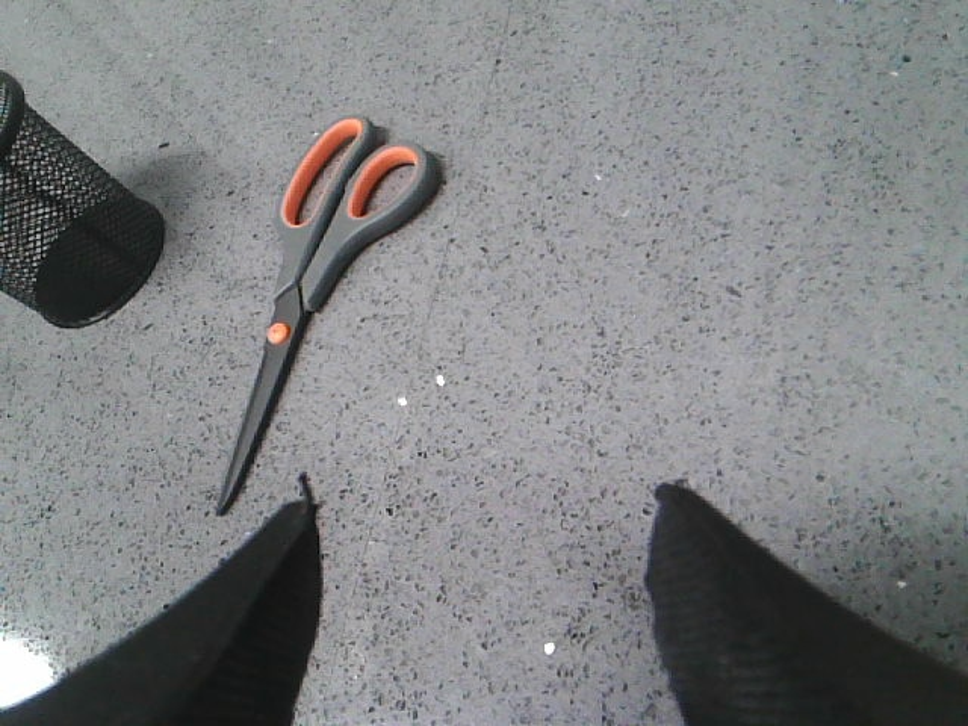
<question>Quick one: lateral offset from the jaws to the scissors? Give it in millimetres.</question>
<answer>left 76</answer>
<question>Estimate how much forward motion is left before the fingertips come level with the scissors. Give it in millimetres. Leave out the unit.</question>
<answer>244</answer>
